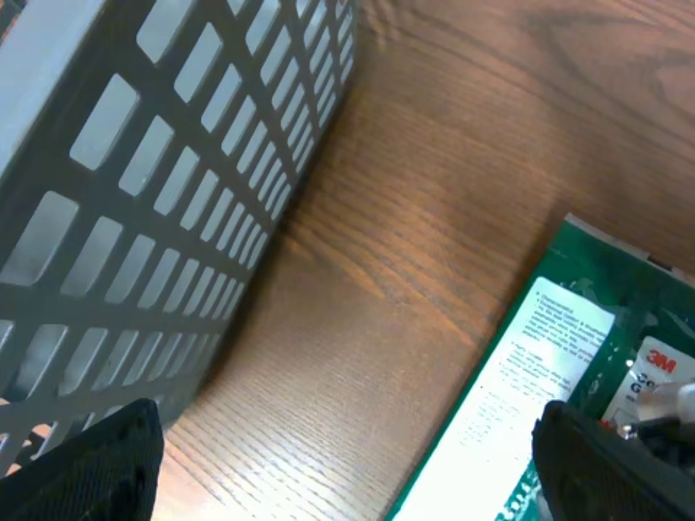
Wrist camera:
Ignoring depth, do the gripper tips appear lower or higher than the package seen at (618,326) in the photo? Lower.
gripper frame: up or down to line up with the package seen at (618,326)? Down.
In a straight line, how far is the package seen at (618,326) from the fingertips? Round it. Roughly 10 inches.
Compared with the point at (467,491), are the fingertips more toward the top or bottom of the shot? Top.
